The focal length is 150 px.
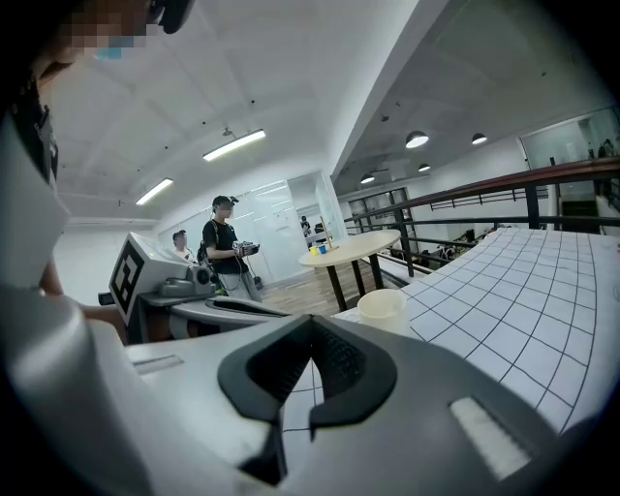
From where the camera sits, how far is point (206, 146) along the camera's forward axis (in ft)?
8.36

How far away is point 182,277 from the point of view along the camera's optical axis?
0.12 metres

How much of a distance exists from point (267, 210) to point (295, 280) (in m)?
1.79

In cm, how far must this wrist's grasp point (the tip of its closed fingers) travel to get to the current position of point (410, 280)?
184.8

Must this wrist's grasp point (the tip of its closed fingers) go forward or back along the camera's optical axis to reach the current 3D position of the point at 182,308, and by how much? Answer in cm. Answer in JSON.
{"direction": "back", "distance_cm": 1.9}

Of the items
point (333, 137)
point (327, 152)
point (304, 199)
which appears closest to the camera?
point (333, 137)

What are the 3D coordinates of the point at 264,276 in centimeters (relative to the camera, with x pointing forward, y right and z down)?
(352.8, -117.7, 77.7)

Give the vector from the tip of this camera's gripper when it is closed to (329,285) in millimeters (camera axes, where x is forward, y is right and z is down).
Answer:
(2354, 314, 632)

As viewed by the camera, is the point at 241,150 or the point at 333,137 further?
the point at 241,150

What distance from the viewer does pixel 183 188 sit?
320.7 centimetres

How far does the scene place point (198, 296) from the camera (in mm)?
124

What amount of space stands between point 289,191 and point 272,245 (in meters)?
1.38

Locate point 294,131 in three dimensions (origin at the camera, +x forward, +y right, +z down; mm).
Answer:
(3014, -412, -2773)

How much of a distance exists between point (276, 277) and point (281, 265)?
1.060 ft

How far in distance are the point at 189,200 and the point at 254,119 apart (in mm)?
2753

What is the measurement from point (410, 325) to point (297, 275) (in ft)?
11.26

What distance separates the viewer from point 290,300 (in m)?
2.33

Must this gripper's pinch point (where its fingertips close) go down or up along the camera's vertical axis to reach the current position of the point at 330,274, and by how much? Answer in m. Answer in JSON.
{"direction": "down", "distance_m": 0.226}

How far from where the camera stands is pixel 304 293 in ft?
8.09

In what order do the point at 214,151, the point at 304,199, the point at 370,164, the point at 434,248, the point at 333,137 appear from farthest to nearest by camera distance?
the point at 434,248, the point at 370,164, the point at 304,199, the point at 333,137, the point at 214,151

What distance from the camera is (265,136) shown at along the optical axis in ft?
9.77

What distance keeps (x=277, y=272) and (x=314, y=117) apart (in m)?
3.79

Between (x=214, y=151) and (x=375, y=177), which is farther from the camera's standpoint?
(x=375, y=177)

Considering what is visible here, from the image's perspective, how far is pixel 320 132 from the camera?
9.873 feet

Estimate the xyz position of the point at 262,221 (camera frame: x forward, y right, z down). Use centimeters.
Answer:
(342.3, -121.0, -58.8)

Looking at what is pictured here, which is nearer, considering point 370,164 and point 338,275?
point 338,275

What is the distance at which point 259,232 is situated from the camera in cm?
344.3
